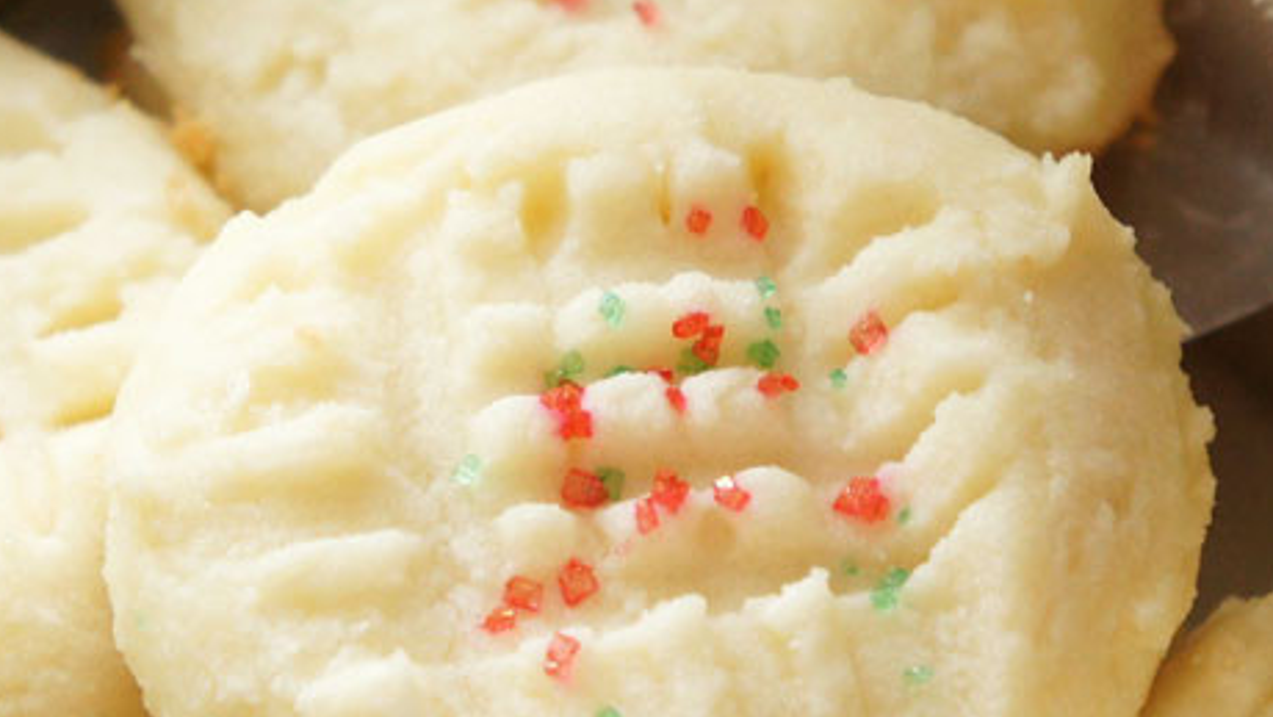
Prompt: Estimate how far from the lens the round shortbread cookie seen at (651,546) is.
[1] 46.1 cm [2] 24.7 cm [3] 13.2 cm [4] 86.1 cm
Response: [2] 24.7 cm

